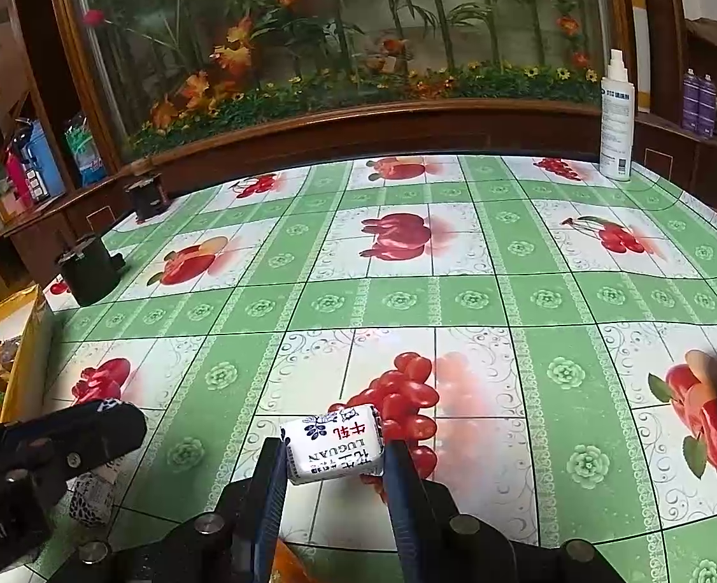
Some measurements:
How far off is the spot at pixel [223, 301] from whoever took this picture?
29.6 centimetres

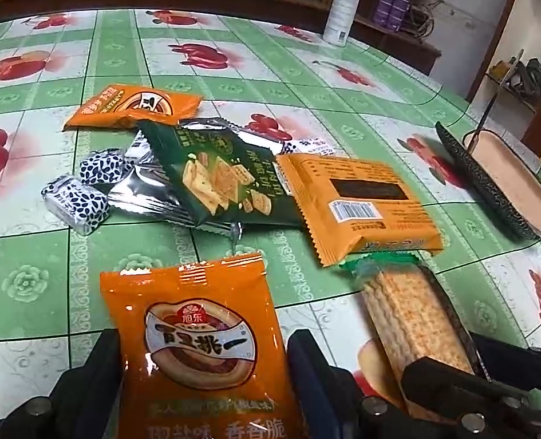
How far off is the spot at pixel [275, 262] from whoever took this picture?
17.4 centimetres

